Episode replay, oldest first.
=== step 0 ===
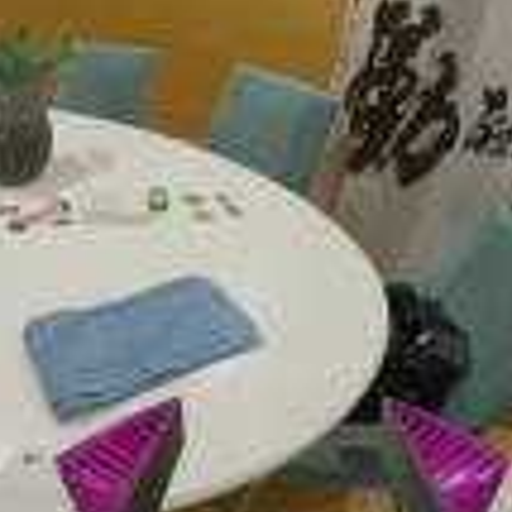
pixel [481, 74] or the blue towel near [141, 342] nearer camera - The blue towel near [141, 342]
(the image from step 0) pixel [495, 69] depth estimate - 1.34 m
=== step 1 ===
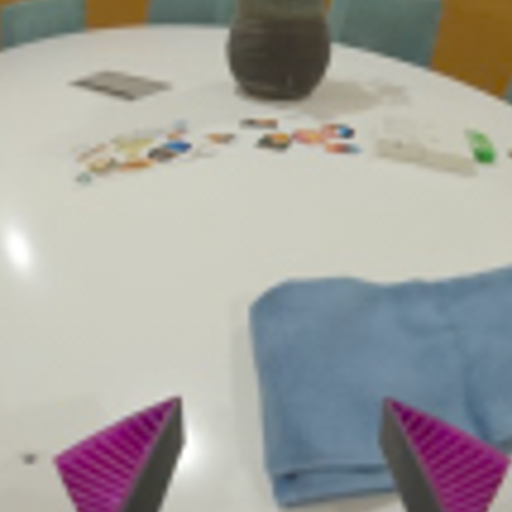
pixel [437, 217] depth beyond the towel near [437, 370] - 0.19 m
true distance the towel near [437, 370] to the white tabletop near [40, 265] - 0.39 m
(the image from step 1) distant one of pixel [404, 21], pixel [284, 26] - Pixel [404, 21]
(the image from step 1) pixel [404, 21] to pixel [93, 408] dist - 1.62 m
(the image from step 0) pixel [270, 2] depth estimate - 2.43 m
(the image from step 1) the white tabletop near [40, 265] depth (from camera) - 0.40 m
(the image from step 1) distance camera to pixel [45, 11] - 1.69 m
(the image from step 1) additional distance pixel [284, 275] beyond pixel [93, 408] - 0.11 m
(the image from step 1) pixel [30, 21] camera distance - 1.67 m
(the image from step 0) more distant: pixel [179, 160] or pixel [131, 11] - Pixel [131, 11]
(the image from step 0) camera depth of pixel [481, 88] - 1.43 m
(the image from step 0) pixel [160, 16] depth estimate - 2.53 m
